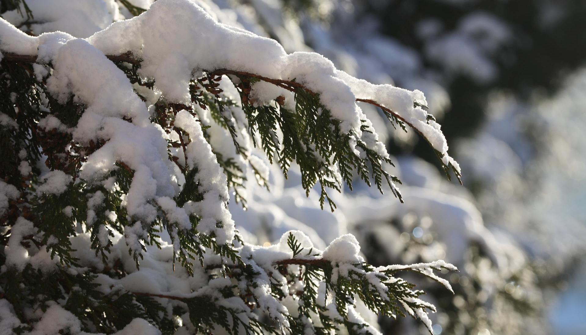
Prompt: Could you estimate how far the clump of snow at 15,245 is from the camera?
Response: Around 65.5 cm.

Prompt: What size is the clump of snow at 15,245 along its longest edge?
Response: Roughly 4.6 cm at its longest.

